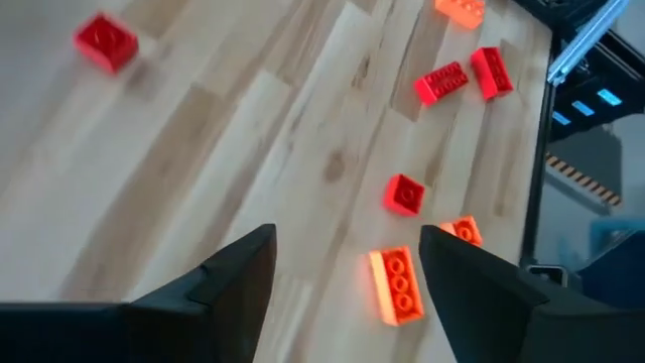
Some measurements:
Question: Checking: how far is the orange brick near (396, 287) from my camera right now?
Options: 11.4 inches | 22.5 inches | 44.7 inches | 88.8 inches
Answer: 11.4 inches

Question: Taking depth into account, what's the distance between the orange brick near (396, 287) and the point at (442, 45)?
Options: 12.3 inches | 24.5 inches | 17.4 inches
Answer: 12.3 inches

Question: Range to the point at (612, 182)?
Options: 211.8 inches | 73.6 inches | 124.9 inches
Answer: 73.6 inches

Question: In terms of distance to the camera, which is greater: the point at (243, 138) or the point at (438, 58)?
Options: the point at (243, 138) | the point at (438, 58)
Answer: the point at (438, 58)

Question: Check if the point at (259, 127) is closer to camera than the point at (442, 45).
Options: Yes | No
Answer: Yes

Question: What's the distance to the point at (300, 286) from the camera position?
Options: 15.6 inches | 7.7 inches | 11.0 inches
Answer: 11.0 inches

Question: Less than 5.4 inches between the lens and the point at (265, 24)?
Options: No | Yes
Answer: No

